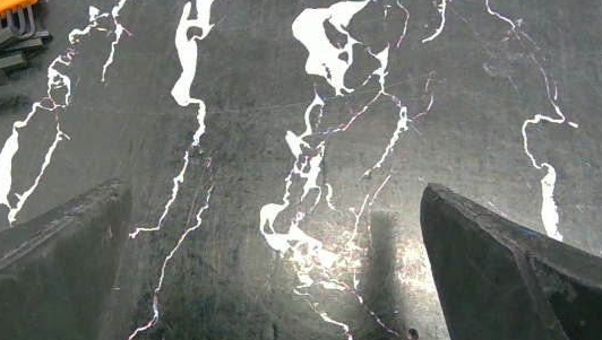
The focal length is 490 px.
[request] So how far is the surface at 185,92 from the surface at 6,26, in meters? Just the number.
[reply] 0.076
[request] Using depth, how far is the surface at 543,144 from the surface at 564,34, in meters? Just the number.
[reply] 0.052
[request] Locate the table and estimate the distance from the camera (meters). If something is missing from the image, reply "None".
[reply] 491,29, 0.201 m
